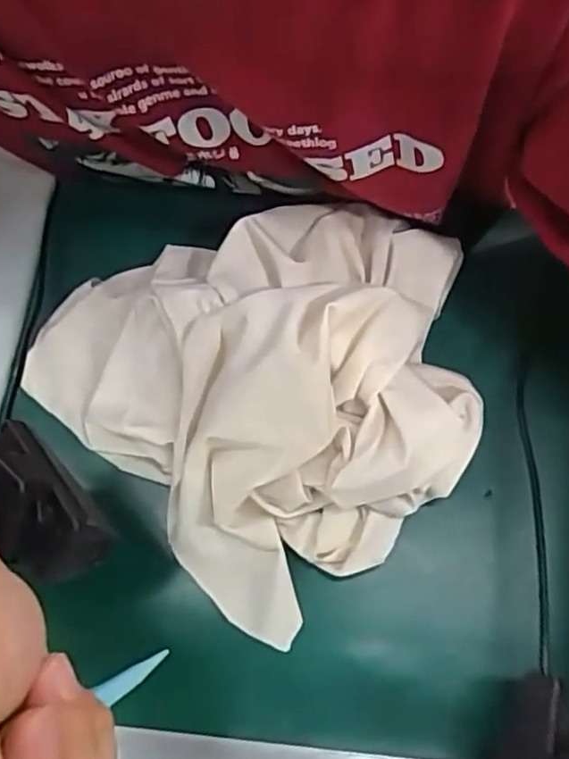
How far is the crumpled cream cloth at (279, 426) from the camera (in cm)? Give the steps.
Edge pixels: (167, 509), (461, 248)
Real size ~ 19.4 cm
Size in the image = sqrt((461 - 167)**2 + (509 - 248)**2) = 393 px
Focal length ~ 670 px
Distance from the camera = focal length * real size / size in the image = 670 * 19.4 / 393 = 33.1 cm
